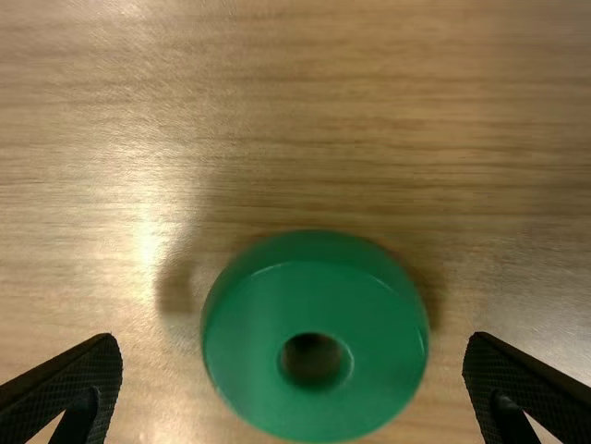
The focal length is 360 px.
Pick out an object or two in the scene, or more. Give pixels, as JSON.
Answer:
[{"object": "dark green ring", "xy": [249, 361]}]

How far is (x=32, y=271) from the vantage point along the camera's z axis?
10.8 centimetres

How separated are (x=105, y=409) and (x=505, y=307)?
0.11 meters

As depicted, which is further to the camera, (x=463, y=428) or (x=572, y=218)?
(x=463, y=428)

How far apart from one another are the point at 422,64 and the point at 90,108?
0.08 m

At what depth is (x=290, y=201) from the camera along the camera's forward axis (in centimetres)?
9.5

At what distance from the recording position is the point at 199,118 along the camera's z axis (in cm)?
9.0

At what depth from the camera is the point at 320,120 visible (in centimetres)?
8.8

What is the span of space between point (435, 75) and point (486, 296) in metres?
0.06

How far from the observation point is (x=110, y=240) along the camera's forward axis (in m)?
0.10

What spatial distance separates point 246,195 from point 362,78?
0.134 feet

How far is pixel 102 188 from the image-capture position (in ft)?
0.32

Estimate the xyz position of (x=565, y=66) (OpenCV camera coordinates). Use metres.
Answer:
(0.062, -0.036, 0.080)

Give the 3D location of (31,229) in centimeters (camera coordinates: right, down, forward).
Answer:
(-7.5, 0.2, 10.4)

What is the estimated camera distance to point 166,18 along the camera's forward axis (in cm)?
8.4

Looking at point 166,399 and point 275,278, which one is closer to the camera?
point 275,278

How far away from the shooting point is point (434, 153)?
0.09 metres
